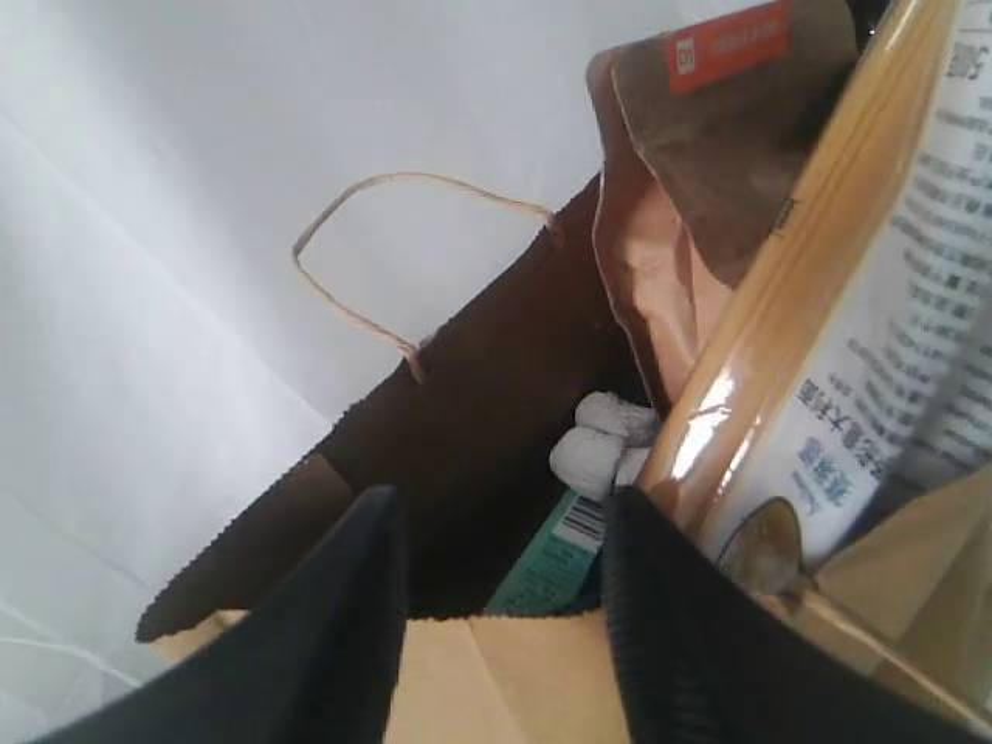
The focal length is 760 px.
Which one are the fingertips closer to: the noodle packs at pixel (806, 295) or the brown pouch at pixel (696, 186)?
the noodle packs
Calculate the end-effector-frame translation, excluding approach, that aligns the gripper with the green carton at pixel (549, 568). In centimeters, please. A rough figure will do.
right by 2 cm; down by 10 cm
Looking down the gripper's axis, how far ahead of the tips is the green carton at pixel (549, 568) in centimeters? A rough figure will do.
around 13 cm
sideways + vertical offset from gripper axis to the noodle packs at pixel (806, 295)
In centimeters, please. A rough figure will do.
right by 7 cm; up by 2 cm
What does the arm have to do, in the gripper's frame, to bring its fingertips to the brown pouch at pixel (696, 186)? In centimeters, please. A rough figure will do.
right by 5 cm; up by 4 cm; forward by 10 cm
